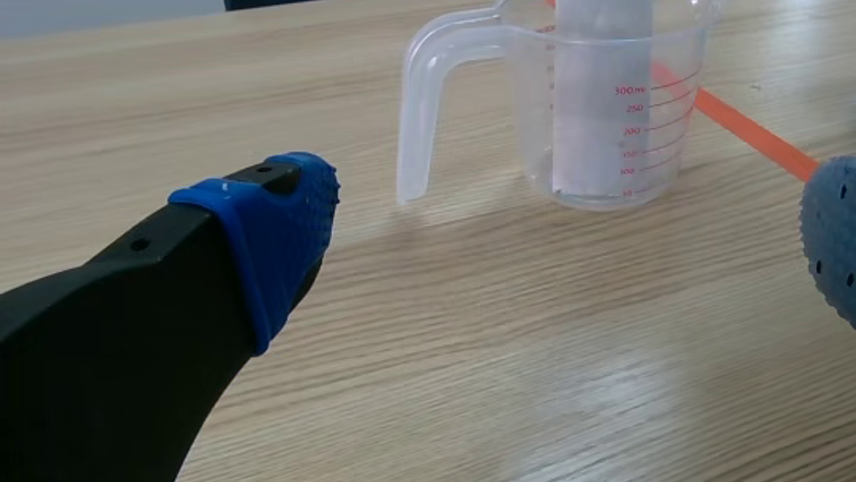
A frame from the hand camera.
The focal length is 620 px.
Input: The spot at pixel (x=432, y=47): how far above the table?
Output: 7.6 cm
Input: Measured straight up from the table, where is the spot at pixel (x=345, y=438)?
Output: 0.0 cm
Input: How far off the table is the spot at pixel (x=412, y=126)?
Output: 4.5 cm
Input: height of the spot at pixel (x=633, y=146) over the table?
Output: 3.9 cm
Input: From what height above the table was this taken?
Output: 16.6 cm
